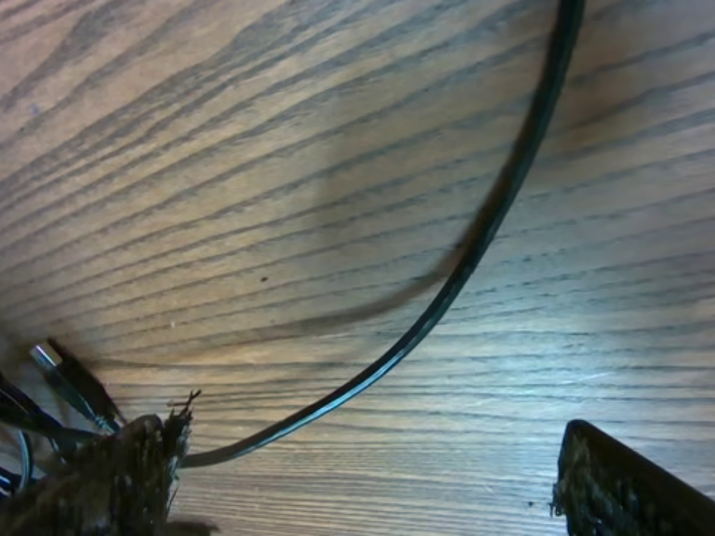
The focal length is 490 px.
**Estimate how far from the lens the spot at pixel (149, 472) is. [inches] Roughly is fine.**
It's about 3 in away.

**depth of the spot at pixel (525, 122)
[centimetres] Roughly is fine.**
About 12 cm from the camera.

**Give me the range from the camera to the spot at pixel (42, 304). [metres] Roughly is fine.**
The spot at pixel (42, 304) sits about 0.21 m away.

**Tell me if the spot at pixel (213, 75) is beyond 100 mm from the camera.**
yes

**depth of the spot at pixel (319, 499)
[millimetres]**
About 223 mm from the camera.

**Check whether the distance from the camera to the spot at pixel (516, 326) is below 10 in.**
yes

